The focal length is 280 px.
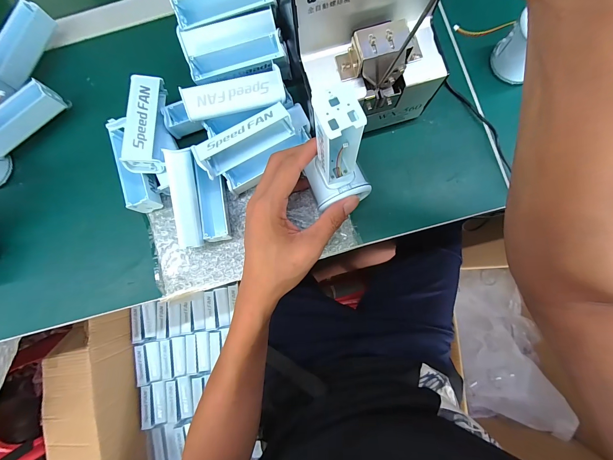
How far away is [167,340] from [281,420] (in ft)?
1.618

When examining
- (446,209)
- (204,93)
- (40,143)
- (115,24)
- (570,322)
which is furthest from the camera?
(115,24)

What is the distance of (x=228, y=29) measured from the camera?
29.0cm

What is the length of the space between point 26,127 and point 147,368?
644 millimetres

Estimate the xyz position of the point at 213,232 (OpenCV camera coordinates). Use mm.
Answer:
(-104, 2, 312)

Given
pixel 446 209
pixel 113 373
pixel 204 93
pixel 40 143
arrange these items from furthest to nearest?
pixel 113 373 > pixel 40 143 > pixel 446 209 > pixel 204 93

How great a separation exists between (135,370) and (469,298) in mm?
1028

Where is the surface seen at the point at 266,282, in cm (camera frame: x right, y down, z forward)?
(-3.7, 4.8, 25.3)

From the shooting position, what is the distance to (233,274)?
31.1 centimetres

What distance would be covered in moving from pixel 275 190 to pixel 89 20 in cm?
39.6

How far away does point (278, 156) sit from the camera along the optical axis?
0.261m

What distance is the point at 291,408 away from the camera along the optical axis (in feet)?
1.264

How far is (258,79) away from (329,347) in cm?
40.9

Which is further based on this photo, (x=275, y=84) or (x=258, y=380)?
(x=258, y=380)

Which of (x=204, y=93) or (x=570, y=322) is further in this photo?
(x=204, y=93)

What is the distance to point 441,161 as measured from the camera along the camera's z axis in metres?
0.315

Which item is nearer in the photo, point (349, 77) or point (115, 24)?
point (349, 77)

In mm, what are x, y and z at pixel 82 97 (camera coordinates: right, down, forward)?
(-286, -169, 353)

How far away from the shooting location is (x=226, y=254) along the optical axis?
313 millimetres

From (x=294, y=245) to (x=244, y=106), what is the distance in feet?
0.513

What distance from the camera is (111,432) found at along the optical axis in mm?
632

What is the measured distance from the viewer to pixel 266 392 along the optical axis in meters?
0.422

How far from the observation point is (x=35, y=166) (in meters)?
0.344
